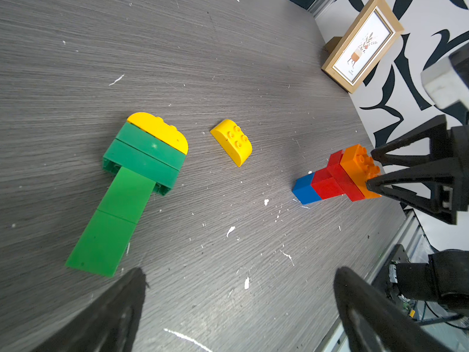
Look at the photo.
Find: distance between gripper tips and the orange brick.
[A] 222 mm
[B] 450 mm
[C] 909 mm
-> [A]
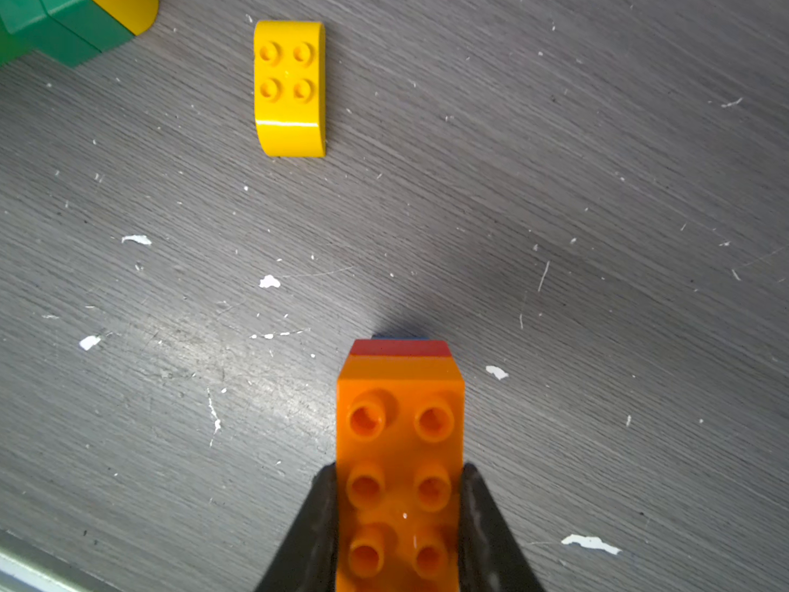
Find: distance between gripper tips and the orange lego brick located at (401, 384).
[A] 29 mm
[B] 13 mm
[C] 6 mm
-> [A]
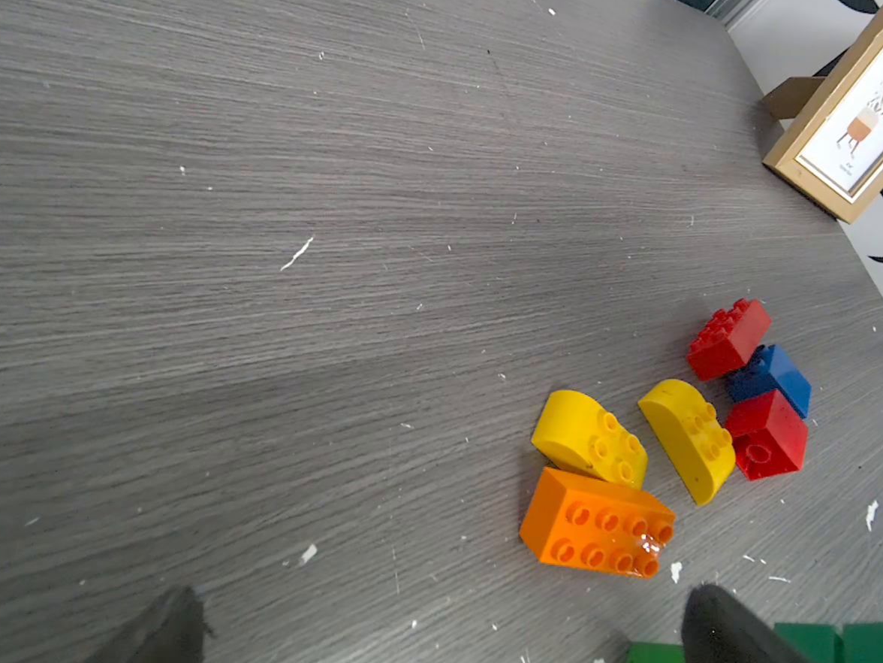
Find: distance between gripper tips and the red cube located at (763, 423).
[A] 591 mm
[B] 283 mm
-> [B]
